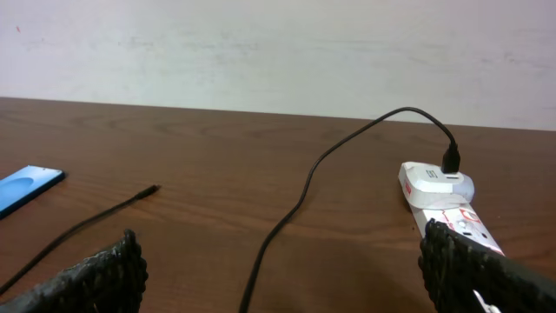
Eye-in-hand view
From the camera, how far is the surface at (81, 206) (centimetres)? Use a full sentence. The camera sees the surface at (81, 206) at a depth of 36.4 centimetres.
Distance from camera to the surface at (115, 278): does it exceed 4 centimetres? Yes.
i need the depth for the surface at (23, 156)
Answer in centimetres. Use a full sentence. The distance from the camera to the surface at (23, 156) is 47.3 centimetres.
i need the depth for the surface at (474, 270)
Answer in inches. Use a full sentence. The surface at (474, 270) sits 2.8 inches from the camera.
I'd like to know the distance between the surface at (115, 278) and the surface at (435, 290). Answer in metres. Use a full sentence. From the surface at (115, 278) to the surface at (435, 290) it is 0.098 metres.
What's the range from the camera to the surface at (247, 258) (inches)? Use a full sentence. The z-distance from the camera to the surface at (247, 258) is 11.5 inches.
